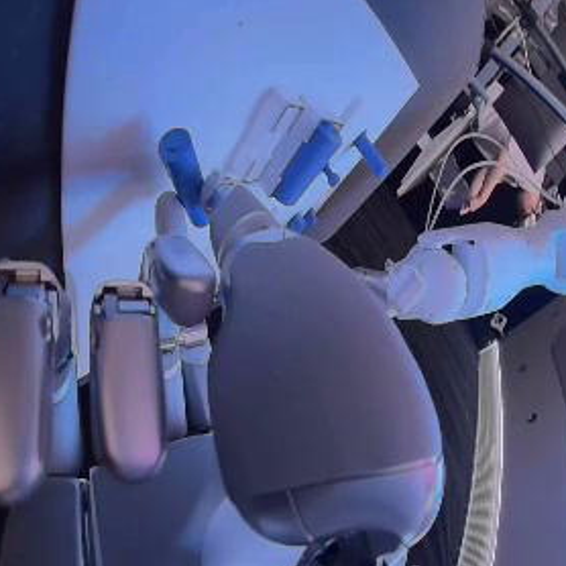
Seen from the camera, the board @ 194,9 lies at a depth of 8 cm.
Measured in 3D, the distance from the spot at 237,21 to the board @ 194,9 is 2 cm.
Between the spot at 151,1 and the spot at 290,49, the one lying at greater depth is the spot at 290,49.
